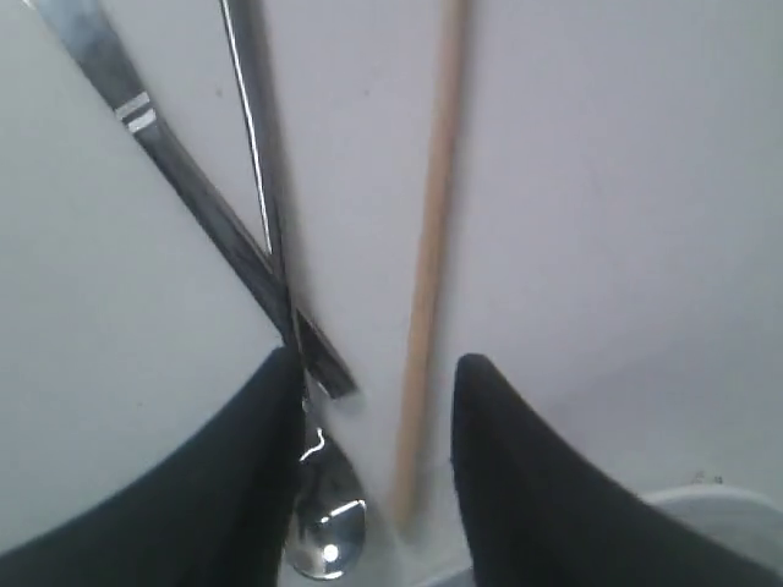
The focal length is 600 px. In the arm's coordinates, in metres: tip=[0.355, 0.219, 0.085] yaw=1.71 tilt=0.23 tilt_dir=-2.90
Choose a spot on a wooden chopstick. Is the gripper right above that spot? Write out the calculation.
Wooden chopstick: pixel (432, 243)
Where the gripper would land: (396, 327)
Error right in the picture ≈ 0.012 m
Error up in the picture ≈ 0.032 m
Picture right, in the arm's axes = (cos(yaw), sin(yaw)) = (cos(1.71), sin(1.71)) = (-0.139, 0.990)
Picture up, in the arm's axes = (-sin(yaw), cos(yaw)) = (-0.990, -0.139)
Move = error right × picture right + error up × picture up = 0.012 × (-0.139, 0.990) + 0.032 × (-0.990, -0.139) = (-0.033, 0.007) m
New position = tip + move = (0.355, 0.219) + (-0.033, 0.007) = (0.322, 0.226) m
Length of the move = √((-0.033)² + 0.007²) = 0.034 m
Lined up (within 0.02 m)? 0.034 ≥ 0.02, so no
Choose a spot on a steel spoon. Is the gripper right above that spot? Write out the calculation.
Steel spoon: pixel (328, 526)
Where the gripper would land: (396, 327)
Error right in the picture ≈ -0.023 m
Error up in the picture ≈ -0.069 m
Picture right, in the arm's axes = (cos(yaw), sin(yaw)) = (cos(1.71), sin(1.71)) = (-0.139, 0.990)
Picture up, in the arm's axes = (-sin(yaw), cos(yaw)) = (-0.990, -0.139)
Move = error right × picture right + error up × picture up = -0.023 × (-0.139, 0.990) + (-0.069) × (-0.990, -0.139) = (0.072, -0.013) m
New position = tip + move = (0.355, 0.219) + (0.072, -0.013) = (0.427, 0.206) m
Length of the move = √(0.072² + (-0.013)²) = 0.073 m
Lined up (within 0.02 m)? 0.073 ≥ 0.02, so no
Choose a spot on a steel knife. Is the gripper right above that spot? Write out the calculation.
Steel knife: pixel (184, 184)
Where the gripper would land: (396, 327)
Error right in the picture ≈ -0.072 m
Error up in the picture ≈ 0.049 m
Picture right, in the arm's axes = (cos(yaw), sin(yaw)) = (cos(1.71), sin(1.71)) = (-0.139, 0.990)
Picture up, in the arm's axes = (-sin(yaw), cos(yaw)) = (-0.990, -0.139)
Move = error right × picture right + error up × picture up = -0.072 × (-0.139, 0.990) + 0.049 × (-0.990, -0.139) = (-0.039, -0.078) m
New position = tip + move = (0.355, 0.219) + (-0.039, -0.078) = (0.316, 0.141) m
Length of the move = √((-0.039)² + (-0.078)²) = 0.087 m
Lined up (within 0.02 m)? 0.087 ≥ 0.02, so no
